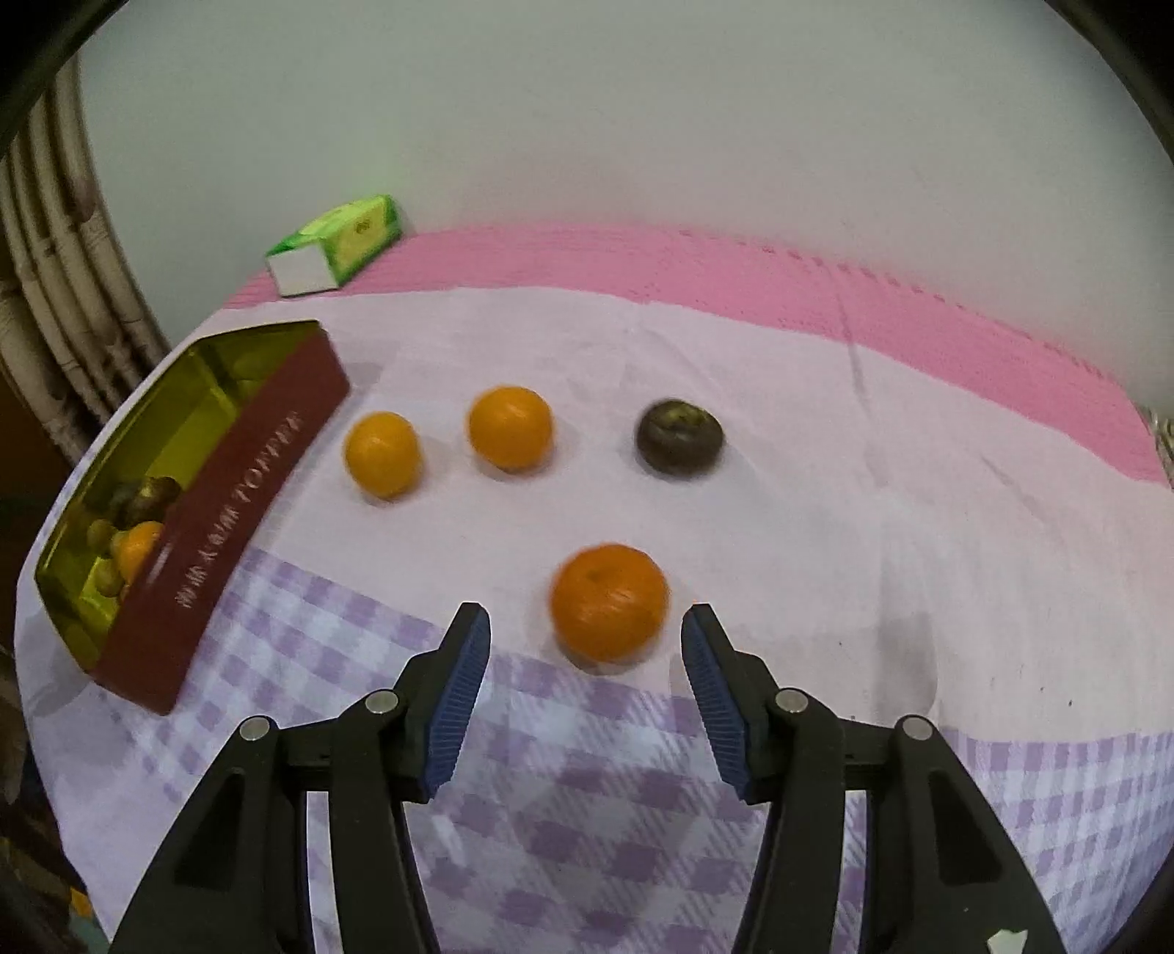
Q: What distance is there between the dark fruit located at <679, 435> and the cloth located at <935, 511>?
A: 13.5cm
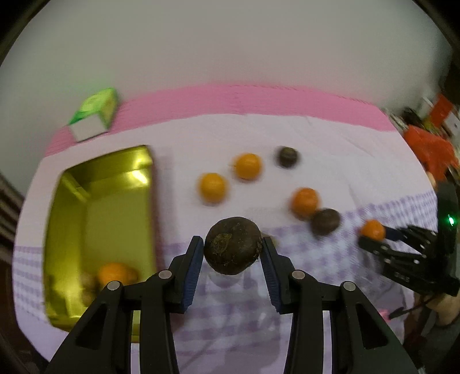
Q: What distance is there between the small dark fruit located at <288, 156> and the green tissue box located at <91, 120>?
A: 39.4cm
